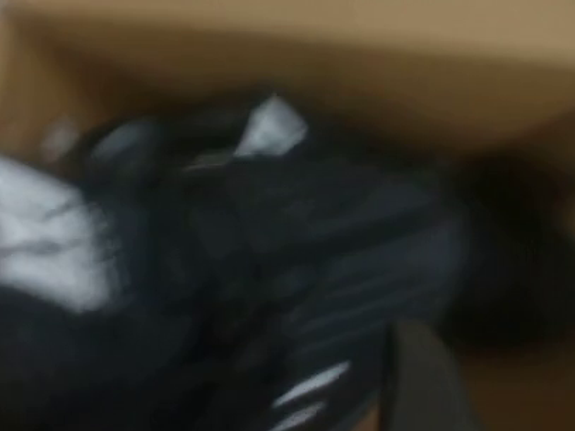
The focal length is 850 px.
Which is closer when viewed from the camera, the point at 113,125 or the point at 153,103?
the point at 113,125

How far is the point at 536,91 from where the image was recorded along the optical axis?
15.79 inches

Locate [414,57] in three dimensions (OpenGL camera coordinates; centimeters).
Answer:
(5.8, 7.3, -39.7)

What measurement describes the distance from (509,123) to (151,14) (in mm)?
186

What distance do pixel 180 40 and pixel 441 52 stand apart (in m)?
0.131

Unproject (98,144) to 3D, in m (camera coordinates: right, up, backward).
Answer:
(-0.094, 0.035, -0.418)

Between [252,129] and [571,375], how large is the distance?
19.9cm

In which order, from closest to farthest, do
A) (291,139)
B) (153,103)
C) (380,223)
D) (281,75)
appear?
(380,223)
(291,139)
(281,75)
(153,103)

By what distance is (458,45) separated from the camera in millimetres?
381

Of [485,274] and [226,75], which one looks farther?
[226,75]

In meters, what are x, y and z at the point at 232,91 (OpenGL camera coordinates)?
(-0.030, 0.067, -0.459)

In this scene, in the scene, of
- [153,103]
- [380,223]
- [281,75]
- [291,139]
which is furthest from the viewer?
[153,103]

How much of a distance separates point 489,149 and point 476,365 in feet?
0.382

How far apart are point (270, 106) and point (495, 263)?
128 mm

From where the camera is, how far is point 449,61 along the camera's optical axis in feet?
1.293

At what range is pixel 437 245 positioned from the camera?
361 millimetres

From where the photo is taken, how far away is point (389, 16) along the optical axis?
1.274ft

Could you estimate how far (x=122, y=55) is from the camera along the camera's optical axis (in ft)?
1.514

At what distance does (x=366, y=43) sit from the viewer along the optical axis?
395 millimetres

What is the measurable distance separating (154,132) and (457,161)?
0.170 meters

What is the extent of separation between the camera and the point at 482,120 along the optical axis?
0.440 meters

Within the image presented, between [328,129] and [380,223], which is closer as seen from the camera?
[380,223]

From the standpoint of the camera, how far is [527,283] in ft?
1.332
